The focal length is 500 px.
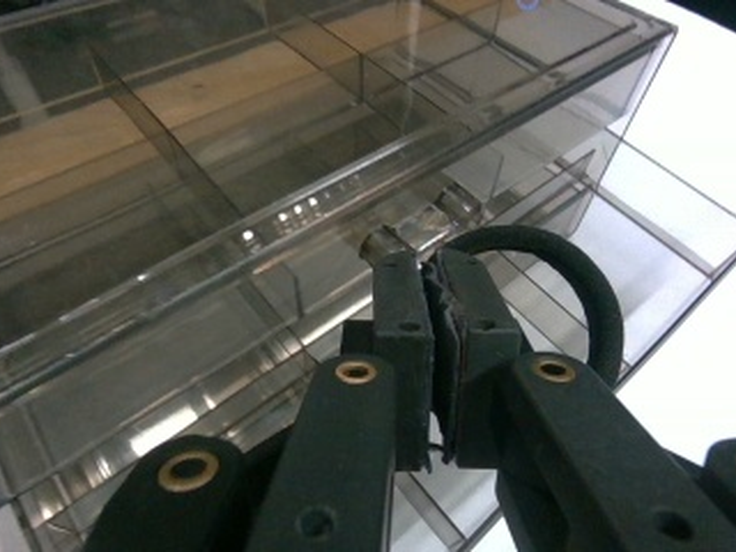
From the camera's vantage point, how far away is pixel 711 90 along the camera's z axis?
32.7cm

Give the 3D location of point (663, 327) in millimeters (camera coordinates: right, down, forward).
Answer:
(130, 23, 216)

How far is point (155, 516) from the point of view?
0.173ft

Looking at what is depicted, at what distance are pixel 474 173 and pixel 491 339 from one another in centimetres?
7.1

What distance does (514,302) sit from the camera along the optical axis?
0.222m

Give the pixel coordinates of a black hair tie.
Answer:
(580,281)

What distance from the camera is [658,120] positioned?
305 millimetres

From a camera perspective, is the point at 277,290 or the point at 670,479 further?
the point at 277,290

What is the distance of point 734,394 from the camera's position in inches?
7.82

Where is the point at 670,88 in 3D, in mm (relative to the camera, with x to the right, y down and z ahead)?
(202, -125, 327)

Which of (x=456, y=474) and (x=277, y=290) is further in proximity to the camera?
(x=456, y=474)

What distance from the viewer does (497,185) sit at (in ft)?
0.499

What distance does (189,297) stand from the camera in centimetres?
9.7

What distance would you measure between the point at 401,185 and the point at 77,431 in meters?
0.087

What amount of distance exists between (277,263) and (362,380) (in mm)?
44

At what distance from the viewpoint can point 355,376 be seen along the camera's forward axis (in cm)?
7.5

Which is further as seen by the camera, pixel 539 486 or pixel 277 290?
pixel 277 290

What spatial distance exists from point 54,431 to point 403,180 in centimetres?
8.9
